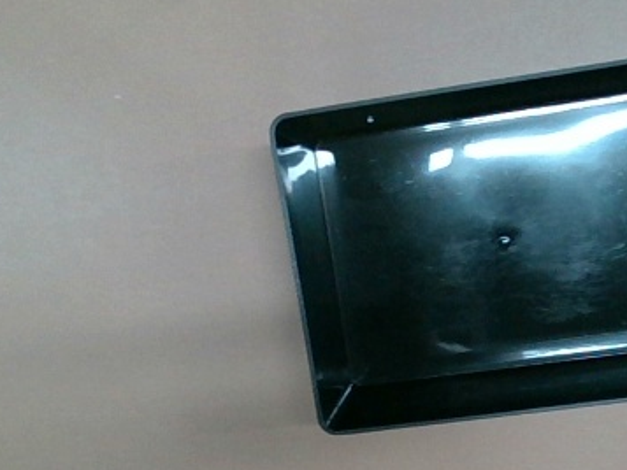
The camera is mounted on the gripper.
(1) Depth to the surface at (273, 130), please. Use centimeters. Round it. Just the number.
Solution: 49
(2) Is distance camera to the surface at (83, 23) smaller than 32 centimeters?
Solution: No
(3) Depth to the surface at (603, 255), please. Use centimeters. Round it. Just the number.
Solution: 55
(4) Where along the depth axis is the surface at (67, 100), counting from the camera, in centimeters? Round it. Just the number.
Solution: 64
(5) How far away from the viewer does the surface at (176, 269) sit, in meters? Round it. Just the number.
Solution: 0.63
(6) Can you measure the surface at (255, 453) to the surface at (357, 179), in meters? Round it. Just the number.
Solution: 0.27
